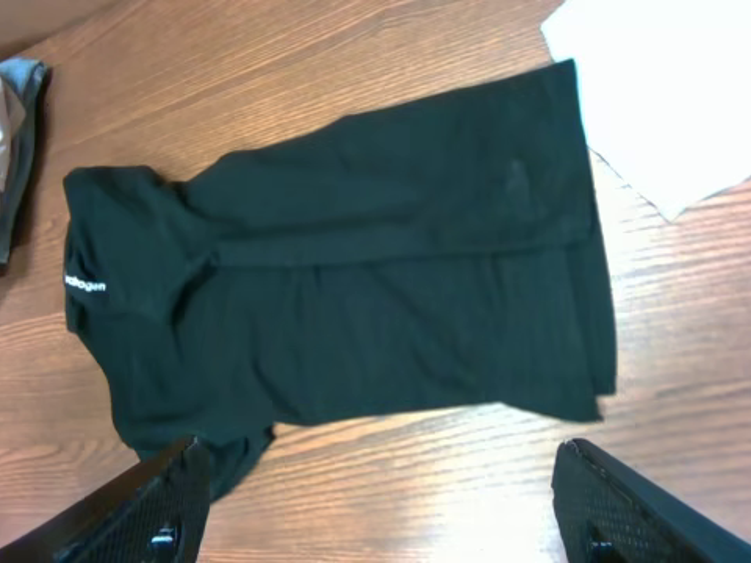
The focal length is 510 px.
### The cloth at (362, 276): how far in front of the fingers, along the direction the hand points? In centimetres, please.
Approximately 37 cm

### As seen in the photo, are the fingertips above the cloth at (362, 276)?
No

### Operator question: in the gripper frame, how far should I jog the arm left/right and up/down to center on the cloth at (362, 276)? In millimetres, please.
Left: 20 mm, down: 125 mm

